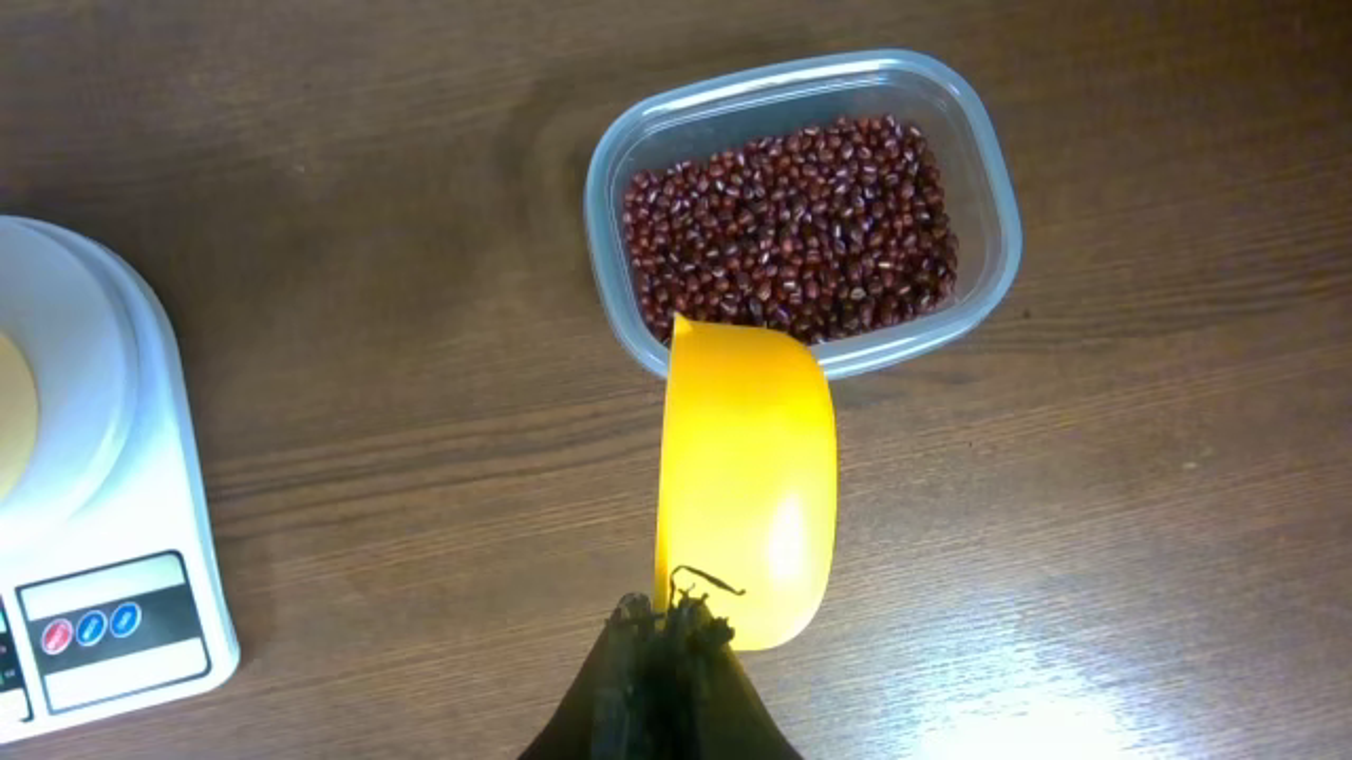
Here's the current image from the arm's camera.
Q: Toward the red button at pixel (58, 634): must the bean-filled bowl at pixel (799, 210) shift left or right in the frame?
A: left
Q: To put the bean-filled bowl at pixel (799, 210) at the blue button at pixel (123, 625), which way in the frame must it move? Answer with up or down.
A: down
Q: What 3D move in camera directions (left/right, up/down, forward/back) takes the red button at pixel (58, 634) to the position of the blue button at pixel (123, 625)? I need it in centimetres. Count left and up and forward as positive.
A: [-2.6, +0.3, +0.1]
